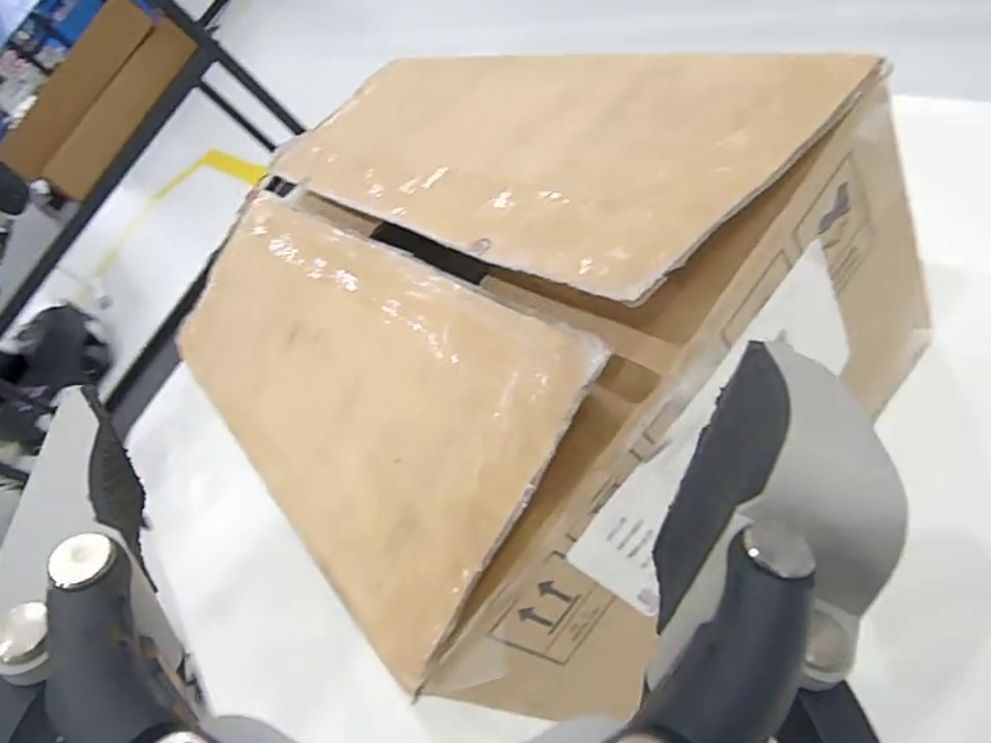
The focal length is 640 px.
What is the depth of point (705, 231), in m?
0.167
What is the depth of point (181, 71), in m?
0.940
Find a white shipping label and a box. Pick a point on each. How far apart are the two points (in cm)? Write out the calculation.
White shipping label: pixel (612, 551), depth ≈ 20.0 cm
Box: pixel (467, 353), depth ≈ 21.1 cm
Difference across the image ≈ 7.5 cm
Depth difference = 21.1 − 20.0 = 1.1 cm
Straight-line distance = √(difference across the image² + depth difference²) = √(7.5² + 1.1²) = 7.6 cm
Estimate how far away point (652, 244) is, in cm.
17.4
